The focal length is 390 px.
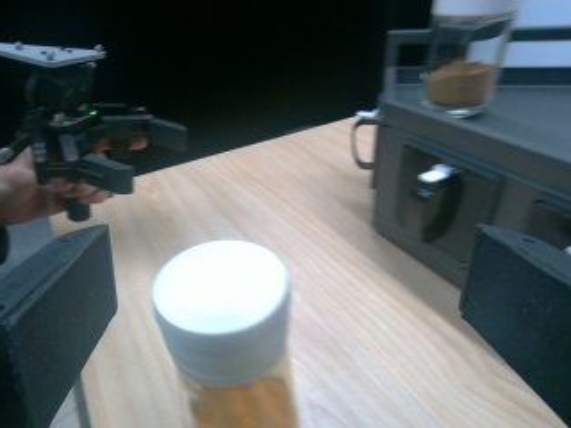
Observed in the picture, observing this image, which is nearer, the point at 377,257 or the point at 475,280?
the point at 475,280

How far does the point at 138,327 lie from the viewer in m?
0.311

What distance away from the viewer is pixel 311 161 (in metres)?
0.589

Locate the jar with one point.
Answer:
(223,312)

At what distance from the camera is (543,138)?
317mm

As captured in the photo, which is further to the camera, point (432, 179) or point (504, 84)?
point (504, 84)

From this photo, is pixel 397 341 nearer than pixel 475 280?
No

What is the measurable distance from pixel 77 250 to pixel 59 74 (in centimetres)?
31.4

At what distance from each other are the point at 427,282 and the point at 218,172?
31.9cm

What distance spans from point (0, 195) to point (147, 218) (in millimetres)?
156

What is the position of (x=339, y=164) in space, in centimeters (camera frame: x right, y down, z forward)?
(7.9, -7.2, 58.0)

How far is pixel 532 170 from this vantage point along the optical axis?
0.875 feet

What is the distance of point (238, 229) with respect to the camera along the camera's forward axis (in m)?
0.439

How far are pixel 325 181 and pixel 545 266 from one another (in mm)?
464

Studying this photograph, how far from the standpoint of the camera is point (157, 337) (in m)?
0.303

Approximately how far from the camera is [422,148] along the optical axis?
328 millimetres

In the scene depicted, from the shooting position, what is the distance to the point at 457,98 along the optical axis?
0.346 meters

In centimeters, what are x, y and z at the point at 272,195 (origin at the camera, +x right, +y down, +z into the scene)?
(-1.8, -2.4, 50.2)
